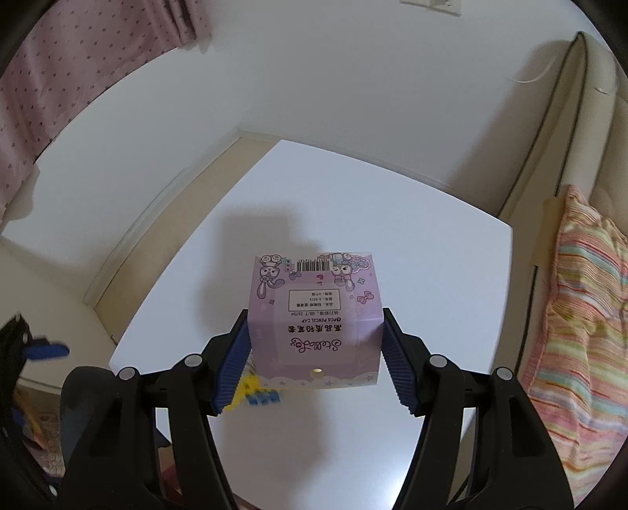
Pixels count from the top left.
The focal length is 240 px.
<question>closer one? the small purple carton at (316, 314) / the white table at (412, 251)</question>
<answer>small purple carton</answer>
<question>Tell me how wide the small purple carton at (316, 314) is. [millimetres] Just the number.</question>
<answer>62</answer>
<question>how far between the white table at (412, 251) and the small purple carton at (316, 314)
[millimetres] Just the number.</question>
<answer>157</answer>
